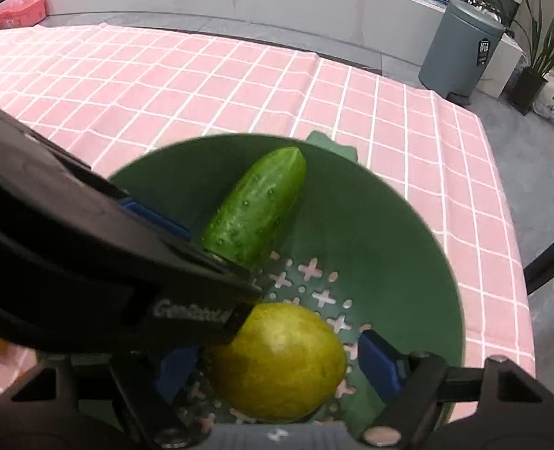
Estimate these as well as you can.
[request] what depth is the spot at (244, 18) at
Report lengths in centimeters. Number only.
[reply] 142.4
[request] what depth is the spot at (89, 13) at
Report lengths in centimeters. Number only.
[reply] 146.0
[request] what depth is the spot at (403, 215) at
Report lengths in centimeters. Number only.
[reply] 18.1
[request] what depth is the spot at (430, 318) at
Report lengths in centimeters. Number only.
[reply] 15.8
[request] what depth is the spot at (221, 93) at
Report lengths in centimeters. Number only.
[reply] 35.7
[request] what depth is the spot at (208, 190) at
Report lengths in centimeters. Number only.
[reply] 21.0
